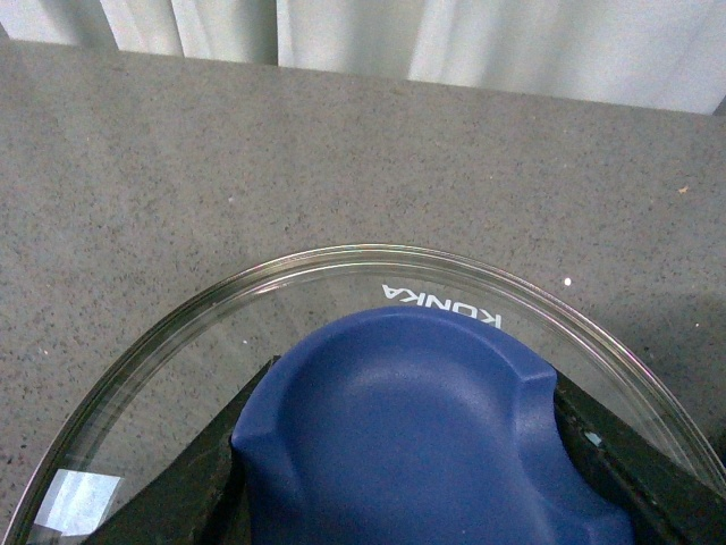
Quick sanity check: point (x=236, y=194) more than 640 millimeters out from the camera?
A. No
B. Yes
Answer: A
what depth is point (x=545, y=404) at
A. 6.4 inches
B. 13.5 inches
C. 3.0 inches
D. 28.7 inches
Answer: C
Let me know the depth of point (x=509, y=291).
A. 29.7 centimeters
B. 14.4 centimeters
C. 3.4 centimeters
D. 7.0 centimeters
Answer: B
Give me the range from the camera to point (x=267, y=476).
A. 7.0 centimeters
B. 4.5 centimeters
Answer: A
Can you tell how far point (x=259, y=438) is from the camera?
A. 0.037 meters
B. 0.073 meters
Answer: B
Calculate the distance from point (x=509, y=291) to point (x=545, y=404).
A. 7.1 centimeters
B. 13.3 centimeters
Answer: A
